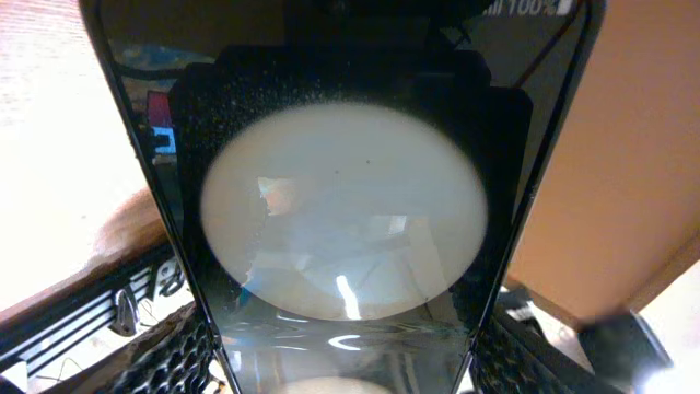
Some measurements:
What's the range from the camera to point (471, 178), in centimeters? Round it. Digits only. 7
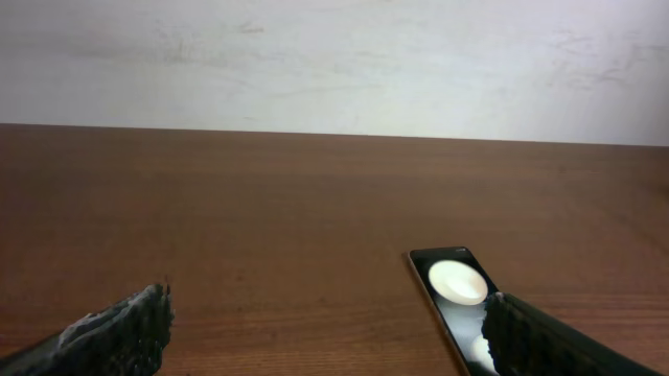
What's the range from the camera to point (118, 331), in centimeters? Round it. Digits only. 7
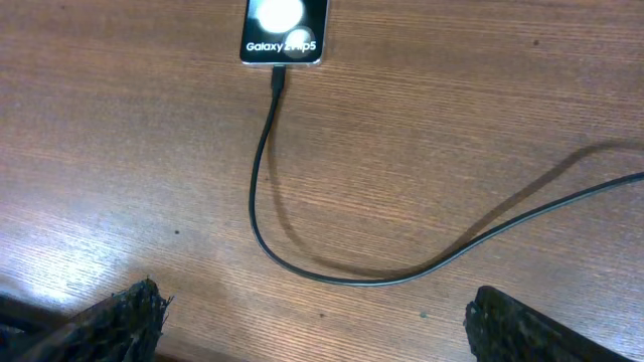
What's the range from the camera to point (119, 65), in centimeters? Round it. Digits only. 30
